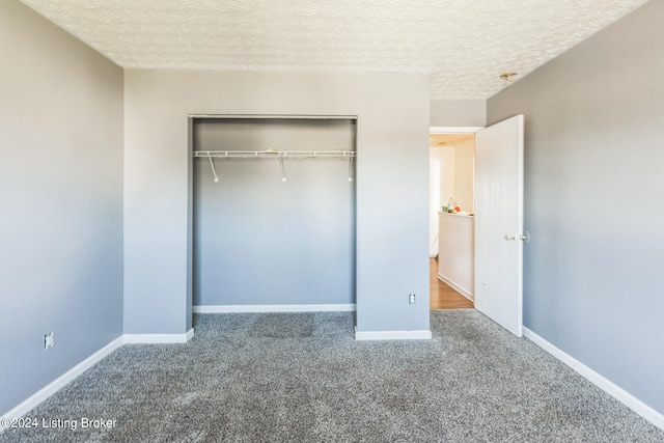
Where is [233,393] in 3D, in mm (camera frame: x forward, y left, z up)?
(2041, 670, -1176)

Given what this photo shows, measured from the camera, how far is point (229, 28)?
6.92 feet

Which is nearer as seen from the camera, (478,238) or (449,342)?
(449,342)

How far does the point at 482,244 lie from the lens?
3.41 meters

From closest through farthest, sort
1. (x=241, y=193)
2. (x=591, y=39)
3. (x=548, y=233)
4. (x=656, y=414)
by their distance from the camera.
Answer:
(x=656, y=414), (x=591, y=39), (x=548, y=233), (x=241, y=193)

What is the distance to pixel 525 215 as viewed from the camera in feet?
9.62

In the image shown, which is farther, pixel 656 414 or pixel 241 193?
pixel 241 193

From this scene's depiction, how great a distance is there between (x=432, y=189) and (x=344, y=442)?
246 inches

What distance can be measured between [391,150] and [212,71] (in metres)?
1.82

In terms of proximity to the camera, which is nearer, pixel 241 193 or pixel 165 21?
pixel 165 21

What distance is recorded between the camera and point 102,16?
6.47 ft

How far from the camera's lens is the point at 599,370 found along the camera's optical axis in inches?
85.0

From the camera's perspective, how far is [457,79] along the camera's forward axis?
2.97 m

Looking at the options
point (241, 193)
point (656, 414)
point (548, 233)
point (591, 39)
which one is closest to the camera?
point (656, 414)

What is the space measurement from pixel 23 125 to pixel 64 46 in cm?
72

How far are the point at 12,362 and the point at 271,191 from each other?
241cm

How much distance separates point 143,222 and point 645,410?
3937mm

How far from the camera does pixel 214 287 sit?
350 centimetres

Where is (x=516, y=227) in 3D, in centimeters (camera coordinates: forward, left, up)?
(287, -177, -6)

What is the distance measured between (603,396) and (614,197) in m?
1.36

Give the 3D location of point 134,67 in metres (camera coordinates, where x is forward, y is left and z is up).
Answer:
(2.70, 1.79, 1.39)

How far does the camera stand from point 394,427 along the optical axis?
68.3 inches

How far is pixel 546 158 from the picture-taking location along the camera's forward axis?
2.68 metres
